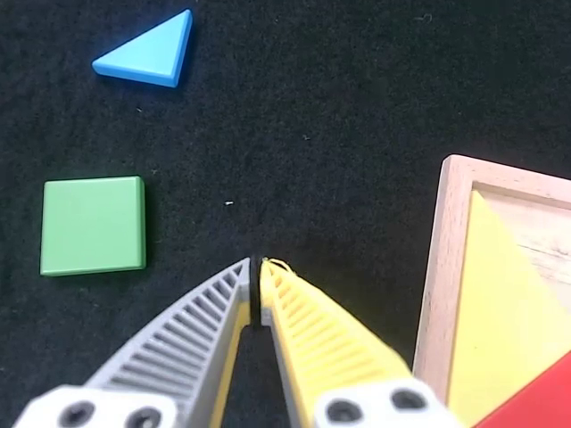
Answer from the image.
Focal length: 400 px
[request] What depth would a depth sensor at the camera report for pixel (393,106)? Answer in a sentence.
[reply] The camera is 0.179 m from pixel (393,106).
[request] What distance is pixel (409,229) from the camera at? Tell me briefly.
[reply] 0.166 m from the camera.
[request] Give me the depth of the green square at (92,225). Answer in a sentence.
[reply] It's 0.151 m away.
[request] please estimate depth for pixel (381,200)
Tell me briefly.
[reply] 0.168 m from the camera.
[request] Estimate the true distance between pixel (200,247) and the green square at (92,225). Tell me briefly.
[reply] Roughly 0.040 m.
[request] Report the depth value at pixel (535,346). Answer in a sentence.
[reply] I'd say 0.156 m.
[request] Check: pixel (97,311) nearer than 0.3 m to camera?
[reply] yes
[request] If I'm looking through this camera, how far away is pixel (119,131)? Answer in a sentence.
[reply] I'd estimate 0.169 m.
